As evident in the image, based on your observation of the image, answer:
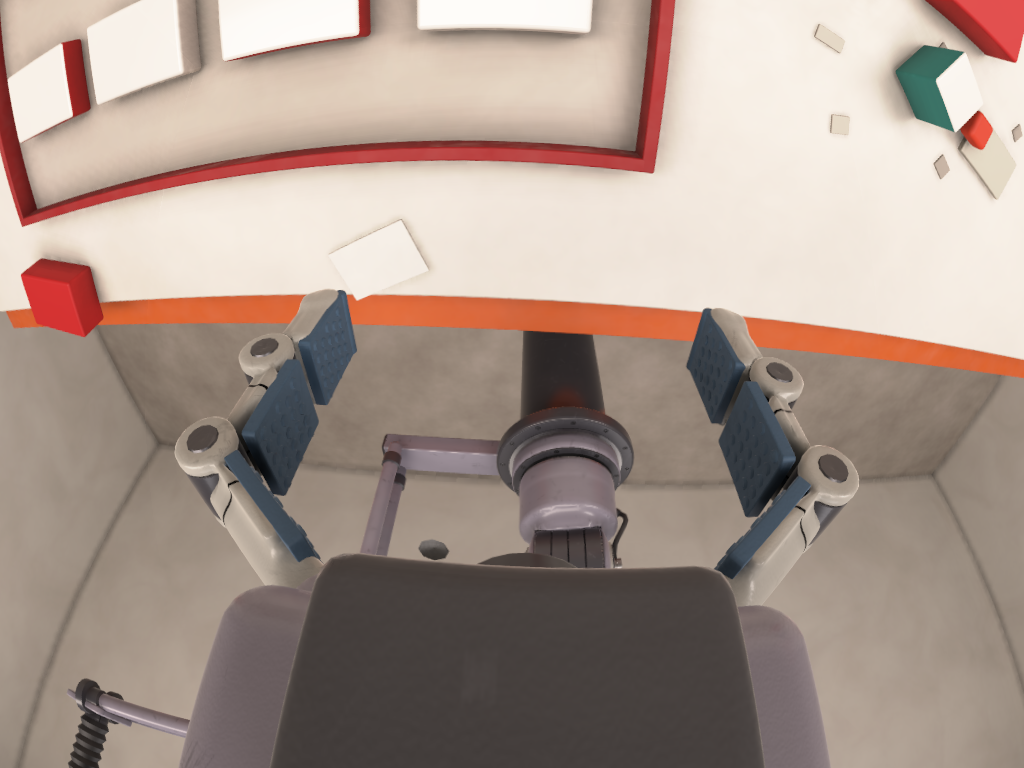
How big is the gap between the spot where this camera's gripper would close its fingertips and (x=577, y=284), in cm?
33.5

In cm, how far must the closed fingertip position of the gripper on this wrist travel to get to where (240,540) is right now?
9.7

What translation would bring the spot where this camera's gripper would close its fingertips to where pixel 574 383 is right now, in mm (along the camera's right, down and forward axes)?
(76, 17, 456)

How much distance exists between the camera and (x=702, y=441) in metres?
1.83

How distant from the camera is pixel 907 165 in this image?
12.93 inches

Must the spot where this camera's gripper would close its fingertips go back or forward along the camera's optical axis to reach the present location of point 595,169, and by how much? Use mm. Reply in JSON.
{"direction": "forward", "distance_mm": 241}

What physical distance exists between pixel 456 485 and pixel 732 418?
195.6cm

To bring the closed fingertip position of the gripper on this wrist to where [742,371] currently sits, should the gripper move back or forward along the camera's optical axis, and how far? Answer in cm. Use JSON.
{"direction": "back", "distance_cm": 2.8}

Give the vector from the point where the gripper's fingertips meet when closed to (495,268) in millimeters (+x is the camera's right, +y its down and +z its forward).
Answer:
(-20, -96, 311)

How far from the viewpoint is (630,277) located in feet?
1.47

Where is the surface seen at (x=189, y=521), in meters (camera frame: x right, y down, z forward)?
(-1.472, 0.627, 1.719)

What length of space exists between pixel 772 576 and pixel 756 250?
43.5 centimetres

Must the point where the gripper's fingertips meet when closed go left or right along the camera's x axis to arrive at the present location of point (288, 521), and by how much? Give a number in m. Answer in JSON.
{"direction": "left", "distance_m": 0.042}

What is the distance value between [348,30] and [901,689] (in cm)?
245.6

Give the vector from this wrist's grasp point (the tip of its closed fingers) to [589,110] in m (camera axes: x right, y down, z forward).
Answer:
(0.061, -0.210, 0.202)

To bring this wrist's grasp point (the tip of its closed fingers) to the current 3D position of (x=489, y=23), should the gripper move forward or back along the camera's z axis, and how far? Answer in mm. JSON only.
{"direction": "forward", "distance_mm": 132}

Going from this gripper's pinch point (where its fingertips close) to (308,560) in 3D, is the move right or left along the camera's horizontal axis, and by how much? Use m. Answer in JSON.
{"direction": "left", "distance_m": 0.039}

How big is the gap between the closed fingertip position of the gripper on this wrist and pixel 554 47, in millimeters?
305

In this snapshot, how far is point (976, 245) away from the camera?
365 mm

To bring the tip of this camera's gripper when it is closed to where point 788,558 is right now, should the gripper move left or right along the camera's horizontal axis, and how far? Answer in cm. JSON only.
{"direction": "right", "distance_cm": 4.9}
